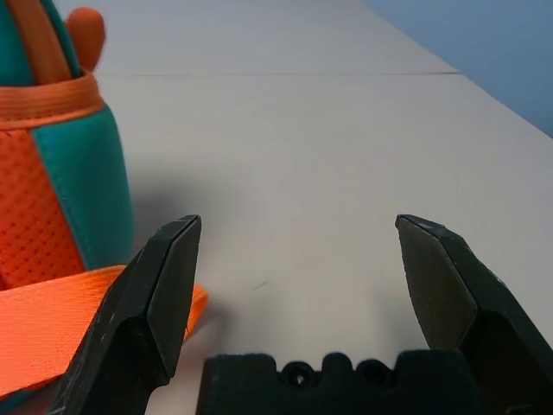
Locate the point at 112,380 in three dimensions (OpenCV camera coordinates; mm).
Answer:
(-32, 35, 67)

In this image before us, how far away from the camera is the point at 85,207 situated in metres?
0.12

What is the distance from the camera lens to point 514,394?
0.07 meters

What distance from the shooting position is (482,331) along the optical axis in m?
0.08

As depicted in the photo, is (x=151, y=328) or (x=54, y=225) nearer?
(x=151, y=328)

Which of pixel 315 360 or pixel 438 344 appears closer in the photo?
pixel 438 344

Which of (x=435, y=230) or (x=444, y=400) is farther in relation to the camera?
(x=435, y=230)

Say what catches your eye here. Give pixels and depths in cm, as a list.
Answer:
- backpack [60,156]: 11.2 cm

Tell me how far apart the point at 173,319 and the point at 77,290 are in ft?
0.18

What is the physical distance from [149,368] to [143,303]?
19 mm

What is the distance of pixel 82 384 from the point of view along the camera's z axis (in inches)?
2.39

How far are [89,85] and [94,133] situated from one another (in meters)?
0.02

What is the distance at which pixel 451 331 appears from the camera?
0.09 meters

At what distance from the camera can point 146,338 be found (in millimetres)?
77

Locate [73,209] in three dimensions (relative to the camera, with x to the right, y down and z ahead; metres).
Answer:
(-0.071, 0.001, 0.121)

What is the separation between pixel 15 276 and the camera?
121 millimetres

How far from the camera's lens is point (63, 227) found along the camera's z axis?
12.2 cm

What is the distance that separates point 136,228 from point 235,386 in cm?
18.0
